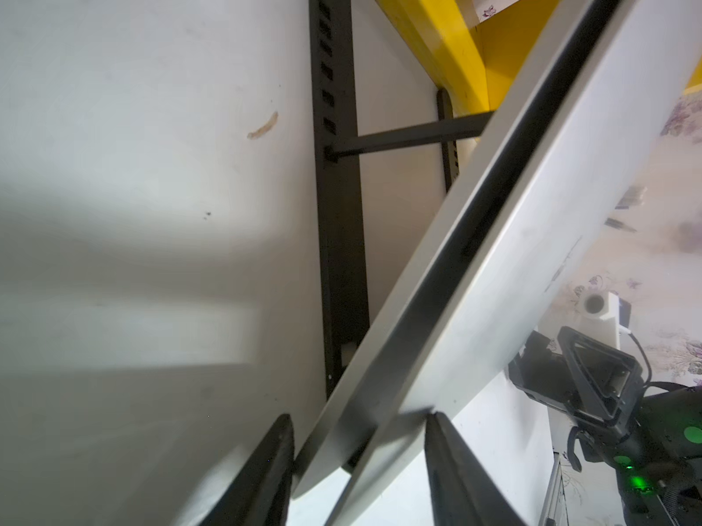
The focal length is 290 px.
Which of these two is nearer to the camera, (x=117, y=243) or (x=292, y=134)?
(x=117, y=243)

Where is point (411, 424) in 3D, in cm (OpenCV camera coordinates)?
(1.9, 4.7, 9.1)

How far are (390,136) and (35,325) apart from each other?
120 millimetres

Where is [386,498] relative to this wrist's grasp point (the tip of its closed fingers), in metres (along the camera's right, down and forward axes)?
(0.014, 0.065, 0.058)

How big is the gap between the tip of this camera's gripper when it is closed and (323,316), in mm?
50

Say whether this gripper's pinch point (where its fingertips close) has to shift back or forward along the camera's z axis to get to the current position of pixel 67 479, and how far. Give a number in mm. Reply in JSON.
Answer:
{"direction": "back", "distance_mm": 26}

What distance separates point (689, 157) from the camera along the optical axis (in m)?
0.565

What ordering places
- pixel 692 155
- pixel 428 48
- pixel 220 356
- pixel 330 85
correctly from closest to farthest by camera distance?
1. pixel 220 356
2. pixel 330 85
3. pixel 428 48
4. pixel 692 155

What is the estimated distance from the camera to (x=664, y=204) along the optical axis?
0.585m

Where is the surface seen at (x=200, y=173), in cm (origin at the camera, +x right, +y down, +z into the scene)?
(-4.9, -2.7, 9.8)

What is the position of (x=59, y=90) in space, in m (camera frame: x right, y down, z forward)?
(-0.070, -0.039, 0.073)

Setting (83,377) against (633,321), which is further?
(633,321)

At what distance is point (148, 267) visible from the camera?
8.5 centimetres

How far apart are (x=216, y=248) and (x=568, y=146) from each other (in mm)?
100

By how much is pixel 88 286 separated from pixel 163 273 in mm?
16

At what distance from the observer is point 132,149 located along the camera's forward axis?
0.084 metres

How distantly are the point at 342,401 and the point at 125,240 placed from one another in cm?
7.0

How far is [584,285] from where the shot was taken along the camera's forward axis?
65.7 centimetres

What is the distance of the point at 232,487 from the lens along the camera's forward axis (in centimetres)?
6.8

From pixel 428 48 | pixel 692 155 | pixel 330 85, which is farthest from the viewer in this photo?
pixel 692 155

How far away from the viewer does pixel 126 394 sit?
79 mm

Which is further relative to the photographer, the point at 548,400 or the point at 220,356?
the point at 548,400

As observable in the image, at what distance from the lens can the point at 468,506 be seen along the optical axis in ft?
0.200

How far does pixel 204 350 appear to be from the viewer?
0.094 meters

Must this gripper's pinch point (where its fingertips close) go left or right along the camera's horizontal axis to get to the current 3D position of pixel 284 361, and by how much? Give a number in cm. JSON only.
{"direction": "left", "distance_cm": 3.0}

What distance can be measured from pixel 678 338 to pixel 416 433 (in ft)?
2.580

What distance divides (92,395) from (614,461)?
45.3 centimetres
